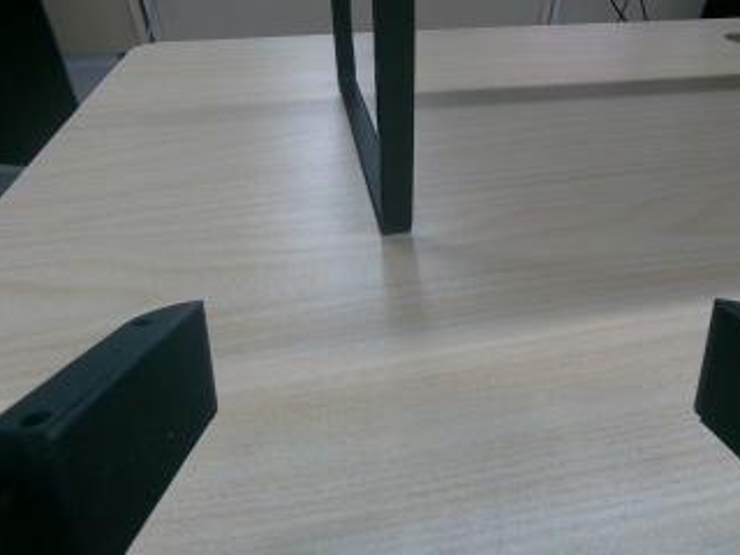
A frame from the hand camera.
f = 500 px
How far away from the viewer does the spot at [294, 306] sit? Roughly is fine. roughly 21 centimeters
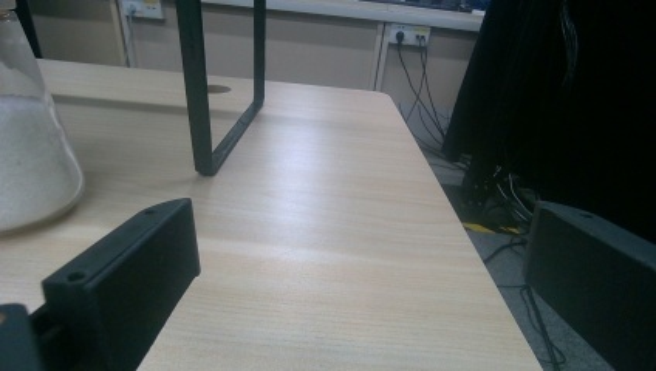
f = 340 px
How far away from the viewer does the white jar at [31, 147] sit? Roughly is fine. roughly 19 centimeters
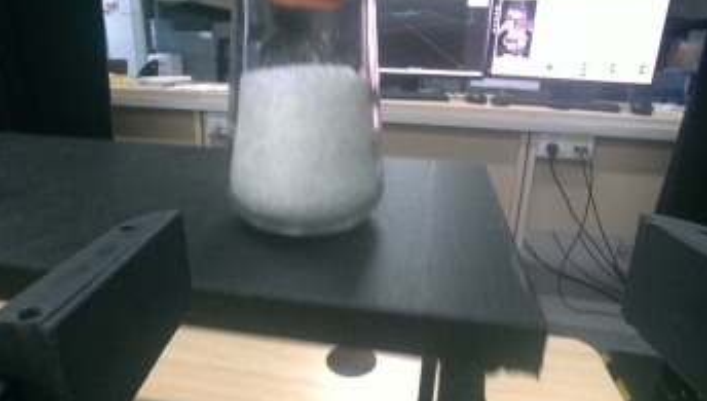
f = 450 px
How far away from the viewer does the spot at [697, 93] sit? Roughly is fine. roughly 106 centimeters
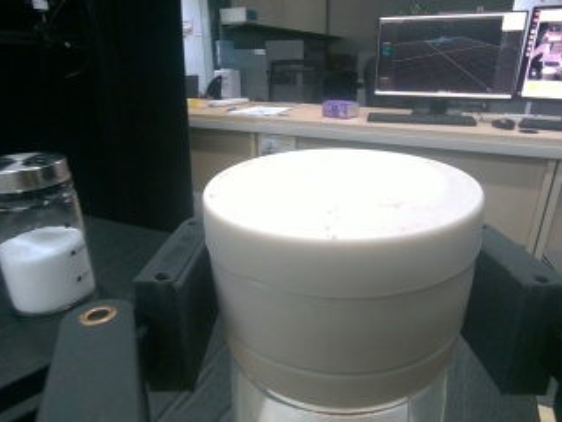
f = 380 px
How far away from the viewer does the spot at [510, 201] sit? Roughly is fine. roughly 135 centimeters
